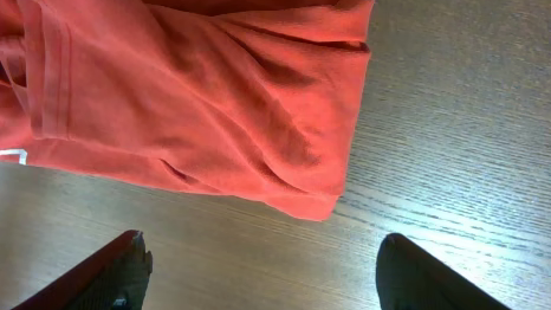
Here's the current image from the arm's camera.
Q1. How far are the fingers' ends from the T-shirt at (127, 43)?
A1. Approx. 145 millimetres

